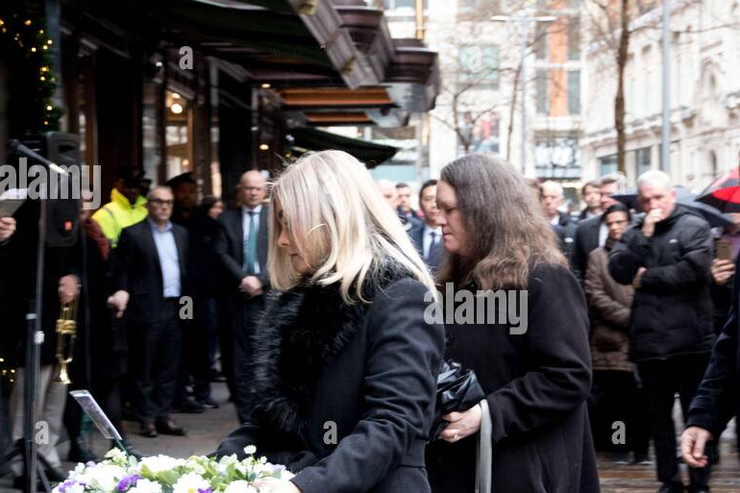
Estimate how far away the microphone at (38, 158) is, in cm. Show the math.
Edge pixels: (9, 142), (64, 174)
True size across the line of sight ≈ 28.0 cm
Apparent size = √((64 - 9)² + (174 - 142)²) = 64 px
Focal length ≈ 1500 px
Distance = focal length × true size / apparent size = 1500 × 28.0 / 64 = 656.2 cm
